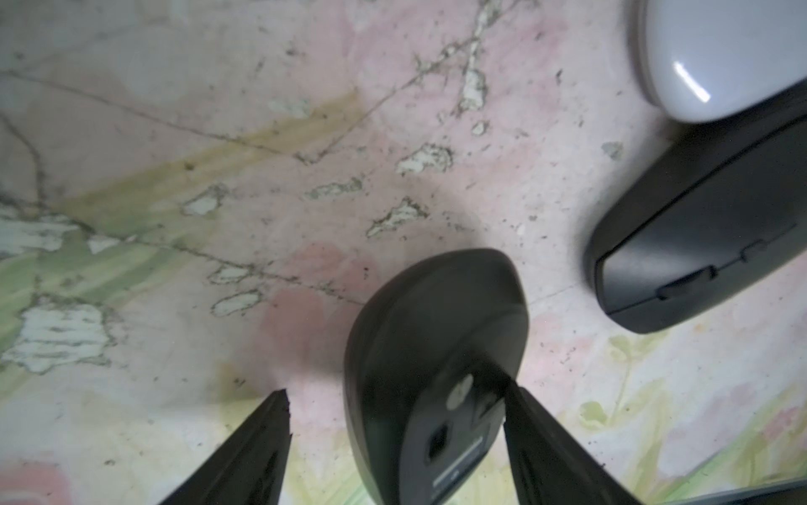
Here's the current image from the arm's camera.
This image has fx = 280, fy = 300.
gripper translation to the black mouse at (707,223): 0.097 m right, 0.054 m up, 0.019 m forward
